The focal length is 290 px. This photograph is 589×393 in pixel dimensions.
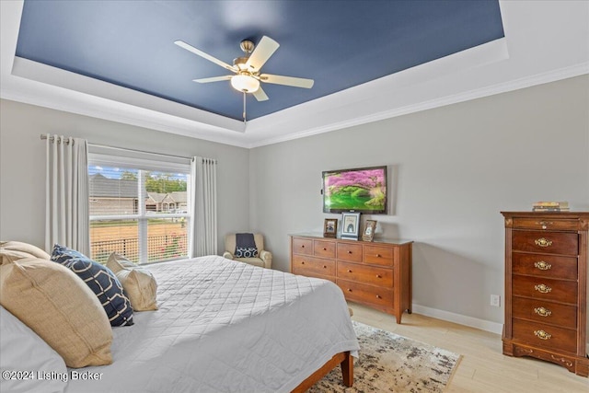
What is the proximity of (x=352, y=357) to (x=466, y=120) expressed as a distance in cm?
268

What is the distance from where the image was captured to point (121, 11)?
207cm

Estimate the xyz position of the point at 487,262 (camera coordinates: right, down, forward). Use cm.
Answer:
(199, 68, 304)

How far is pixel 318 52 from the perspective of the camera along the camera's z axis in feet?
8.64

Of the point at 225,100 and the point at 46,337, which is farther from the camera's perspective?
the point at 225,100

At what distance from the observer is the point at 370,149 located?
12.9ft

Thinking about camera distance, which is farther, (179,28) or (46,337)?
(179,28)

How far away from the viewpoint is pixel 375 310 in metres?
3.58

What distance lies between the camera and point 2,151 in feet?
9.86

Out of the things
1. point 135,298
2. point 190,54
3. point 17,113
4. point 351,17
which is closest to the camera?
point 135,298

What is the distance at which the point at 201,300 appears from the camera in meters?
1.95

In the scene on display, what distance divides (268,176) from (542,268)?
3.92 metres

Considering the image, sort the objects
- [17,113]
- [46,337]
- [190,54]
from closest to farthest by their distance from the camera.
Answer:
[46,337] < [190,54] < [17,113]

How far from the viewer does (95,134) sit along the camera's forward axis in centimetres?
362

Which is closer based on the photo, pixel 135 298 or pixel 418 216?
pixel 135 298

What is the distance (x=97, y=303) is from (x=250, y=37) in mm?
2160

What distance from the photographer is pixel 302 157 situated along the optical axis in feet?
15.5

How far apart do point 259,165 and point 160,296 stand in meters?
3.64

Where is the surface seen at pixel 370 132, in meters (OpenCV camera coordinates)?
(1.02, -0.86, 3.94)

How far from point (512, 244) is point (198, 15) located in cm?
310

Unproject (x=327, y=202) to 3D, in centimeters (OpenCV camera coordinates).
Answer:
(48, 8, 432)

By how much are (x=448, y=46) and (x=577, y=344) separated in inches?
102

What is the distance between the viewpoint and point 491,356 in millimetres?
2521
